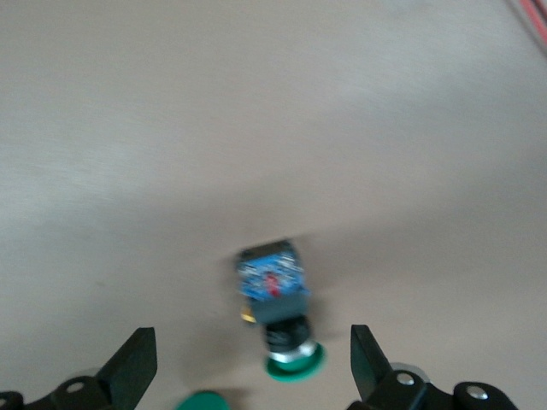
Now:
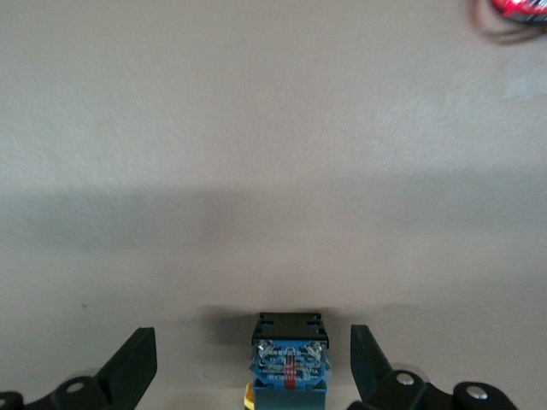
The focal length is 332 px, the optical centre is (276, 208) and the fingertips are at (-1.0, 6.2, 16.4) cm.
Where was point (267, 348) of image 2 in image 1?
[249, 271]
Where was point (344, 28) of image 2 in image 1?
out of view
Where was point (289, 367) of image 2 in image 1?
[271, 281]
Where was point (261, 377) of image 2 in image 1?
[253, 295]
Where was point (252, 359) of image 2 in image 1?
[241, 283]
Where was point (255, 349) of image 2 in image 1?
[242, 274]
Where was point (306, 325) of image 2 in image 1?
[278, 246]
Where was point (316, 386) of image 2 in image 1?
[297, 289]
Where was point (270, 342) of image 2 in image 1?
[250, 265]
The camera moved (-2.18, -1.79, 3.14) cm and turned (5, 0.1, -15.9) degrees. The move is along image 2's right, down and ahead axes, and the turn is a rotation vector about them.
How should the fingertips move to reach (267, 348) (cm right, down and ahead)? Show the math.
In image 1: (249, 271)
Lens distortion: small
With the camera's turn undone = (249, 271) rotated by (-5, -0.1, 15.9) degrees = (227, 291)
Parallax in y = 291 - 348 = -57 px
Pixels from centre = 291 - 208 = 83 px
Depth = (focal length * move down - pixels from centre * move ahead) / parallax = (332 * (-1.79) - 83 * 3.14) / (-57) = (-594.28 - 260.62) / (-57) = -854.9 / (-57) = 15.0 cm
Right of the camera = (x - centre x) * depth / focal length = (267 - 276) * 15.0 / 332 = -0.4 cm
Down from the camera = (y - centre y) * depth / focal length = (348 - 208) * 15.0 / 332 = 6.3 cm
From the fingertips = (right, down, depth) - fingertips = (-0.4, 6.3, 15.0) - (-1.0, 6.2, 16.4) = (0.6, 0.1, -1.4) cm
Between the fingers? yes
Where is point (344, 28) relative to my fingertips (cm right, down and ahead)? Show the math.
In image 1: out of view, so can't triangulate
Depth: about 15.5 cm
Right of the camera = (x - centre x) * depth / focal length = (344 - 276) * 15.5 / 332 = 3.2 cm
Down from the camera = (y - centre y) * depth / focal length = (28 - 208) * 15.5 / 332 = -8.4 cm
From the fingertips = (right, down, depth) - fingertips = (3.2, -8.4, 15.5) - (-1.0, 6.2, 16.4) = (4.2, -14.6, -0.9) cm
Between the fingers? no
